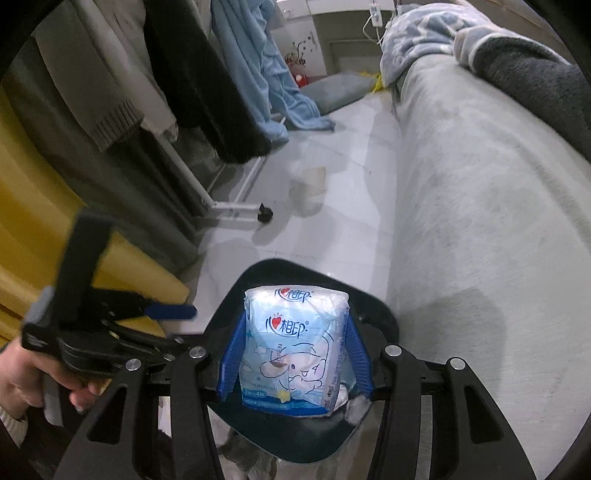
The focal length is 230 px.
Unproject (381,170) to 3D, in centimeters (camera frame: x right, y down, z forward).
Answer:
(30.0, -27.2, 71.5)

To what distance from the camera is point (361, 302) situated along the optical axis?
0.855ft

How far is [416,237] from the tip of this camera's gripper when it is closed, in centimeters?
15.2

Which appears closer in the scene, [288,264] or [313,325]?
[313,325]

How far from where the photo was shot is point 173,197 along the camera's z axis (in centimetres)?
66.4

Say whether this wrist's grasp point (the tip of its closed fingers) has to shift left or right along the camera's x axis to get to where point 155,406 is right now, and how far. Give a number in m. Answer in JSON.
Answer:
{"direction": "left", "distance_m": 0.054}

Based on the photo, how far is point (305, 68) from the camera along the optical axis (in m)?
1.11

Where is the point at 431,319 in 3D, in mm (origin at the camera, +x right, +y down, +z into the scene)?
(95, 49, 132)

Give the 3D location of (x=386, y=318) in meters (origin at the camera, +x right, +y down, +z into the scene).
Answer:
(0.102, 0.077, 0.231)

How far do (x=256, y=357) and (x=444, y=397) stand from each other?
8.8 cm

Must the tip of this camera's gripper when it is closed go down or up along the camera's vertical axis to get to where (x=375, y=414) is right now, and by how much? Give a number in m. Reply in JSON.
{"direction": "down", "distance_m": 0.121}

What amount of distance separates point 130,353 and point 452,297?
0.21 metres

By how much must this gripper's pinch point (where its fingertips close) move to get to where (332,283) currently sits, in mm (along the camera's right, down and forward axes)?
(45, 6, 142)

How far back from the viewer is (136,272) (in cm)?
49.4

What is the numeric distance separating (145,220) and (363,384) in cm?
63.3

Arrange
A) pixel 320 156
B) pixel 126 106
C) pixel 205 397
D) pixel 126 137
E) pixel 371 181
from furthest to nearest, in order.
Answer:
pixel 320 156 > pixel 371 181 > pixel 126 137 > pixel 126 106 > pixel 205 397

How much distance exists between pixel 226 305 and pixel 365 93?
4.170ft

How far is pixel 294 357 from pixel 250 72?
913mm

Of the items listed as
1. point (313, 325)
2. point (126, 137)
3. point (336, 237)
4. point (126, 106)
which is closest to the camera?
point (313, 325)

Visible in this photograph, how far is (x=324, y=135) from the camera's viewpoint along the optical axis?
0.90 meters

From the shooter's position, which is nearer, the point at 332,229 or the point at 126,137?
the point at 126,137

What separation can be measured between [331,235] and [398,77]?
521mm

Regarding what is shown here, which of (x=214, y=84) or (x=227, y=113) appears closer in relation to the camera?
(x=214, y=84)

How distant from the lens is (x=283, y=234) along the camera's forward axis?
0.68 meters

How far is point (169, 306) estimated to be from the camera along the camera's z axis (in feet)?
0.68

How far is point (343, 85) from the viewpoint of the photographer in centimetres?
98.0

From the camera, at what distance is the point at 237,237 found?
2.390 feet
